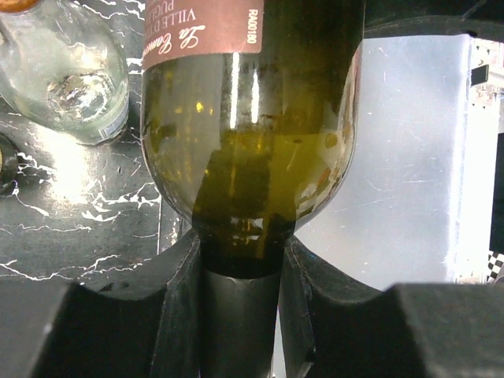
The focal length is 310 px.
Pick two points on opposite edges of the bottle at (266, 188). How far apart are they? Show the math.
Real span ~ 5.7 cm
Endpoints: (158, 186), (336, 190)
Apparent span = sqrt((336 - 158)**2 + (190 - 186)**2) = 178 px
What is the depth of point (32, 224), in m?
0.33
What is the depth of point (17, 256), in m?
0.32
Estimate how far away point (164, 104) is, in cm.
8.5
